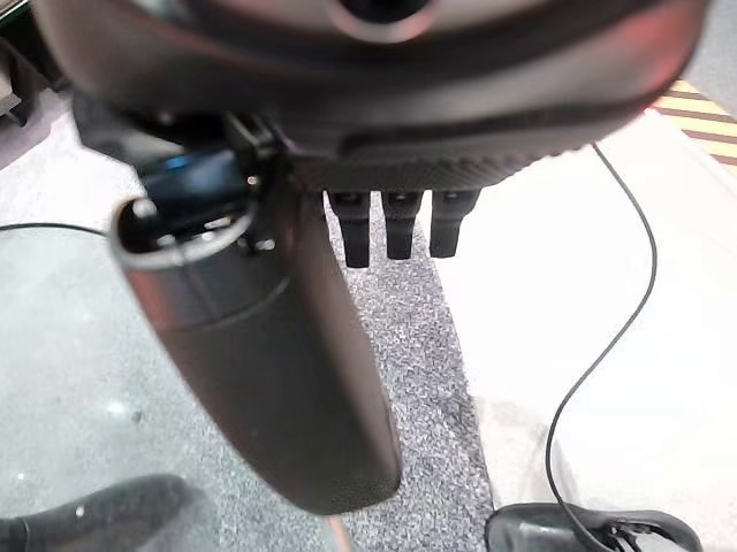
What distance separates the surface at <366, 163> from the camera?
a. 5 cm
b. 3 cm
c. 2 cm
a
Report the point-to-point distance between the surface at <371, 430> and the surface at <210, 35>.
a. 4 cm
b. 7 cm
b
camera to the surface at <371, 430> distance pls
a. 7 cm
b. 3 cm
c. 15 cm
a
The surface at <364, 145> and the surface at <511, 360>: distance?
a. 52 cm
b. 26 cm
a
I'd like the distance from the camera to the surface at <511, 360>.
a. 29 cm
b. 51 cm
b
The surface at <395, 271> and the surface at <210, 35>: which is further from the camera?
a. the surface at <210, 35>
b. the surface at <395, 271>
b
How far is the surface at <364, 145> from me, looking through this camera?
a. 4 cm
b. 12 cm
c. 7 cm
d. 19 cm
a
